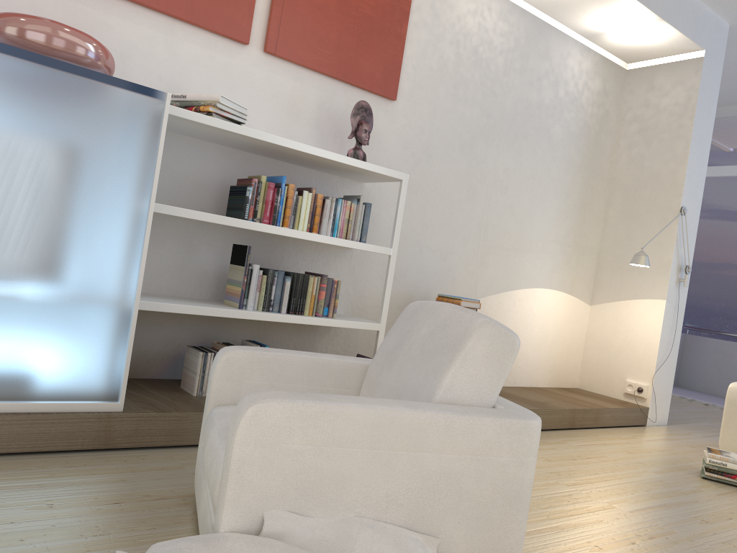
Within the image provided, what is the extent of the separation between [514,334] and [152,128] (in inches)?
69.9

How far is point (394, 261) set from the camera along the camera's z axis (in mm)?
3900

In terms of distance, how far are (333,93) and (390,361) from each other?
2337mm

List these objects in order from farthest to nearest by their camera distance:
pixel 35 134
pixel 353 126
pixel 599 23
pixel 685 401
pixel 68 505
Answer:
pixel 685 401 → pixel 599 23 → pixel 353 126 → pixel 35 134 → pixel 68 505

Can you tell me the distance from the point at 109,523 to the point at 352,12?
128 inches

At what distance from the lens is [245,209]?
3314mm

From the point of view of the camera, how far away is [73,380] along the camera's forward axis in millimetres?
2636

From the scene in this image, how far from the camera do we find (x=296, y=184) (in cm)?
396

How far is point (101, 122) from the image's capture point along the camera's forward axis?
8.55 feet

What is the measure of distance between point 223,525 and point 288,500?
17cm

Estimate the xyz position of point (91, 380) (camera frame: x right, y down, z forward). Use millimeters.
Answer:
(-1163, 437, 2681)

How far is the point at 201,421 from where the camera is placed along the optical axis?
2.97 meters

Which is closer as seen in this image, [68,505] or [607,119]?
[68,505]

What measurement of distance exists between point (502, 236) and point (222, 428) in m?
3.61

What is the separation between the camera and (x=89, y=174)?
2598 mm

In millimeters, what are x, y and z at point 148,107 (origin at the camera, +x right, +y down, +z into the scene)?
(-935, -718, 2714)

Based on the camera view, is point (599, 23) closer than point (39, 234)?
No

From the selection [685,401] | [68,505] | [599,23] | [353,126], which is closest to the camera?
[68,505]

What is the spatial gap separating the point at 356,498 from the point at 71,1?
2.79 metres

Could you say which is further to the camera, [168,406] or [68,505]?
[168,406]

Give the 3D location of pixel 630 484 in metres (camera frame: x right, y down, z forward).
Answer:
(1.44, 1.14, 3.50)

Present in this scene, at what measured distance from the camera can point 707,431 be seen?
565cm

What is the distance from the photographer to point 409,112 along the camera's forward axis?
4.45 metres
